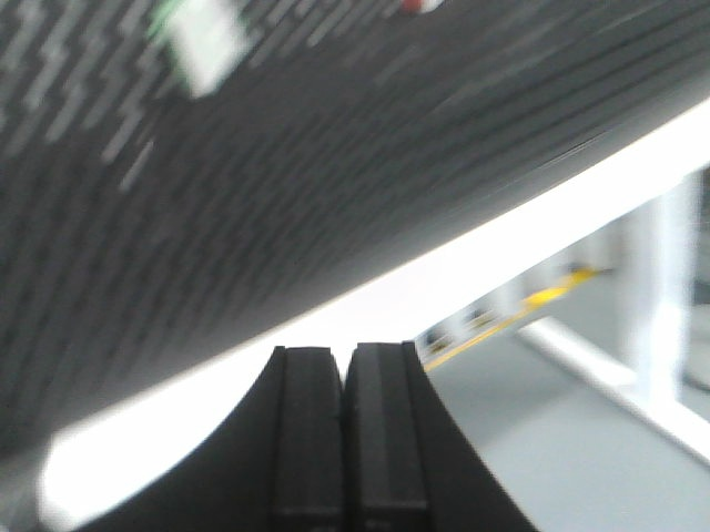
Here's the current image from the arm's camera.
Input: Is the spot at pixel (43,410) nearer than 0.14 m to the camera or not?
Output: no
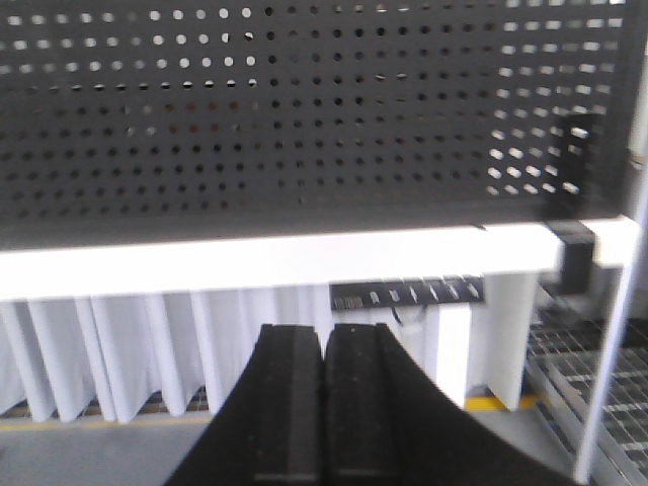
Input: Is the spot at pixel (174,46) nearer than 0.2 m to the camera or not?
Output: no
